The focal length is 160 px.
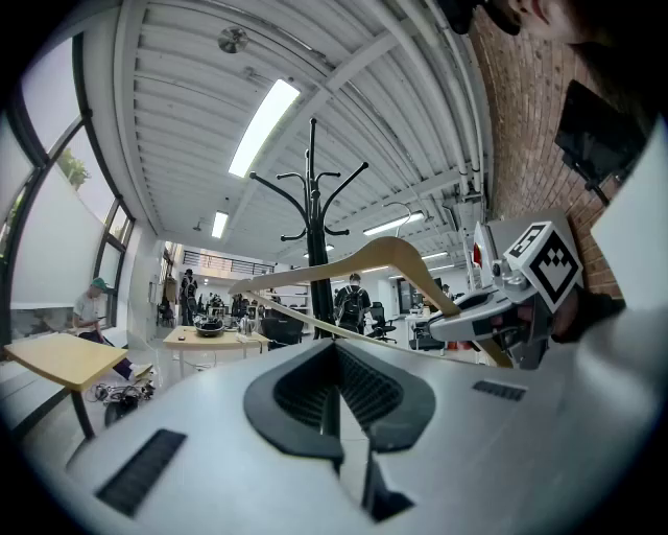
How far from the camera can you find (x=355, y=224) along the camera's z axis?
10.477 feet

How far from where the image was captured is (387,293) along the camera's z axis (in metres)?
5.336

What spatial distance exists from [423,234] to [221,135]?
429.2 cm

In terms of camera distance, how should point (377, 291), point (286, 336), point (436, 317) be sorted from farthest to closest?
point (377, 291) → point (286, 336) → point (436, 317)

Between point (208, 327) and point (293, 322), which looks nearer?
point (208, 327)

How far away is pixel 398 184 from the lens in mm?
2237

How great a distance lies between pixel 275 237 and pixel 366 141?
126.20 inches

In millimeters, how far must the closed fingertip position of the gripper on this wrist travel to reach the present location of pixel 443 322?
133

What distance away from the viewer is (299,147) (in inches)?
63.18

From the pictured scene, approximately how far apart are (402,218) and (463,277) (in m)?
3.011

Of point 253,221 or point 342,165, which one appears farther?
point 253,221

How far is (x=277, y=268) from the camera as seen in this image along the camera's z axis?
4.682 meters

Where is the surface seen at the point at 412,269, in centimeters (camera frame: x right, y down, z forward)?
(9.9, 0.4, 18.2)

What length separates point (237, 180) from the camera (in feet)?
6.472

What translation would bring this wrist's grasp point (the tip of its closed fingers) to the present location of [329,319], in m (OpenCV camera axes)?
(-0.017, 0.080, 0.268)

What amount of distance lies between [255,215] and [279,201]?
764 millimetres

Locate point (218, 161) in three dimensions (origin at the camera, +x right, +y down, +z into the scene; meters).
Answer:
(-1.499, -1.370, 1.577)

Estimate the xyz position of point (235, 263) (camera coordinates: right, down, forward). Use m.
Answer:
(-2.831, -0.048, 4.159)

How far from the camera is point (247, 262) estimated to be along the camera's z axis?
4.349 metres

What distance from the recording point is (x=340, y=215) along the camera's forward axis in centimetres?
315.7

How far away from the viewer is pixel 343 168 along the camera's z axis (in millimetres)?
1961

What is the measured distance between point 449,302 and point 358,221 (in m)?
3.022

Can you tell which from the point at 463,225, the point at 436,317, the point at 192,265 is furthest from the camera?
the point at 192,265

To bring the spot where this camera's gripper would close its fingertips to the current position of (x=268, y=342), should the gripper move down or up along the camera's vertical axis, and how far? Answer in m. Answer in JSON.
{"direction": "down", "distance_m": 0.751}

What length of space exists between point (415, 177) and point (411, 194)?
0.315m

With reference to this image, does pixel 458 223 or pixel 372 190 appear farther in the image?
pixel 458 223

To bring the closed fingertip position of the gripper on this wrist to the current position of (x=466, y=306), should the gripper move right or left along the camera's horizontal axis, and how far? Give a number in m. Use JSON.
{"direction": "right", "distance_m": 0.175}
